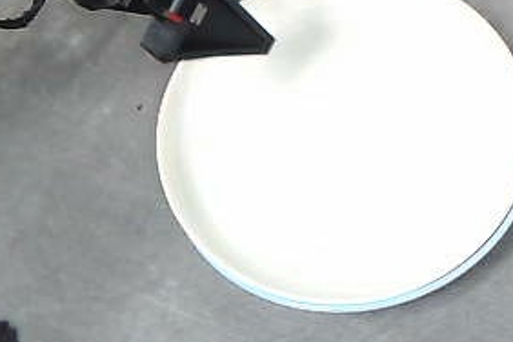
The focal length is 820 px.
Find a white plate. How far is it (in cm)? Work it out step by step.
Pixel: (341, 170)
Edges: (219, 269), (480, 16)
Size in pixels = √((480 - 219)² + (269 - 16)²) = 363 px
Real size ≈ 20.2 cm
Depth = focal length · real size / size in pixels = 820 · 20.2 / 363 = 45.6 cm
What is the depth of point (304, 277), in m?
0.425
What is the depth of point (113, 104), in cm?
51.4
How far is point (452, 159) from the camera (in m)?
0.445
